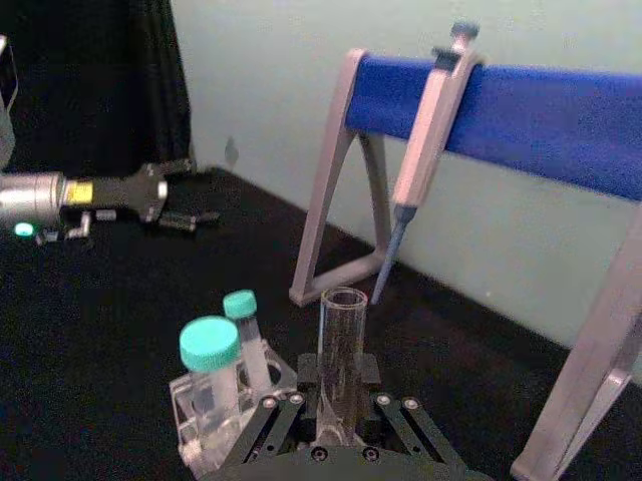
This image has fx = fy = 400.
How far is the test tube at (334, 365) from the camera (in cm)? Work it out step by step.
Real span: about 1.5 cm
Edge pixels: (318, 364), (360, 367)
Span in the image = sqrt((360 - 318)^2 + (367 - 364)^2) = 42 px
Distance from the camera = focal length * real span / span in the image = 400 * 1.5 / 42 = 14.3 cm
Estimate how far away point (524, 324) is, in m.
0.449
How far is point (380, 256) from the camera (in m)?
0.547
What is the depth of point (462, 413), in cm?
33.9
